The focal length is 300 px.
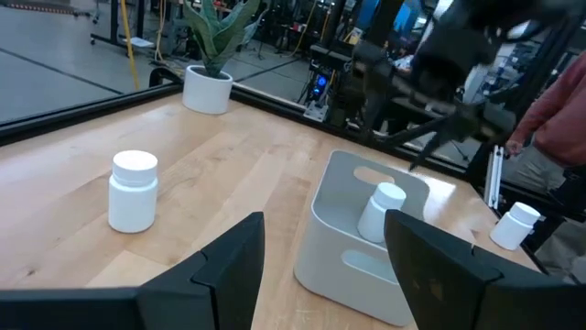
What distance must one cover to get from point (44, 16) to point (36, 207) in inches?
222.75

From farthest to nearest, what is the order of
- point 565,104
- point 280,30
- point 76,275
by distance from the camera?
point 280,30
point 565,104
point 76,275

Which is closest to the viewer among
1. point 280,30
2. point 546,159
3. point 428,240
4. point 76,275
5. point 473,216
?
point 428,240

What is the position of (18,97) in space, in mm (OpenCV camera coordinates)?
(-2066, -525, 2190)

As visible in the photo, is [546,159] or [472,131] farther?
[546,159]

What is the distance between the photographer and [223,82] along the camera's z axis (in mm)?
604

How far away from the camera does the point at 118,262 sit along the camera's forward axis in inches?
10.03

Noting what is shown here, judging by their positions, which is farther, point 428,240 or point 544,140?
point 544,140

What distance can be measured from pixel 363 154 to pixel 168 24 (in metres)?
4.32

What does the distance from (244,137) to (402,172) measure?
0.998 feet

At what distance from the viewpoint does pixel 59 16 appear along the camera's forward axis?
4405 millimetres

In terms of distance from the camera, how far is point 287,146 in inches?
23.31

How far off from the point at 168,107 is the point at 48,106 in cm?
230.2

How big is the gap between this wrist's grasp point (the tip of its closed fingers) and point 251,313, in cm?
4.0

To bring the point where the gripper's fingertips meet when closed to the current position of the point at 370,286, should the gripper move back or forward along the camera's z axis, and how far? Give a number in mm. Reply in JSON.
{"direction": "forward", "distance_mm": 153}

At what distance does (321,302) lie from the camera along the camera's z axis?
280mm

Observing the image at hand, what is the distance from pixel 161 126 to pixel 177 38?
4323 millimetres

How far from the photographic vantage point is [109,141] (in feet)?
1.36

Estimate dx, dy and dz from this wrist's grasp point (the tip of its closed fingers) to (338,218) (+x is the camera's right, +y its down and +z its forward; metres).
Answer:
(0.050, 0.052, 0.304)

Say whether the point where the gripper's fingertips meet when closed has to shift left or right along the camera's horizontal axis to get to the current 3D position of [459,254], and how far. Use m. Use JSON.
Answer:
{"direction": "right", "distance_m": 0.028}

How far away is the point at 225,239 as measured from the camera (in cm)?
8.1

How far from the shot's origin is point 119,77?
3.11 meters

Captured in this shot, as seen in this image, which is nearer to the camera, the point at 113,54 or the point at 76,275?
the point at 76,275

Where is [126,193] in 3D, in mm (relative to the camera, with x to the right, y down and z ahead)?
(-151, 23, 264)

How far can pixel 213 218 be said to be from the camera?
34.1 centimetres

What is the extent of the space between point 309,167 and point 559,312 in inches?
19.40

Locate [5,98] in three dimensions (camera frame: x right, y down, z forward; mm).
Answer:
(-2096, -500, 2120)
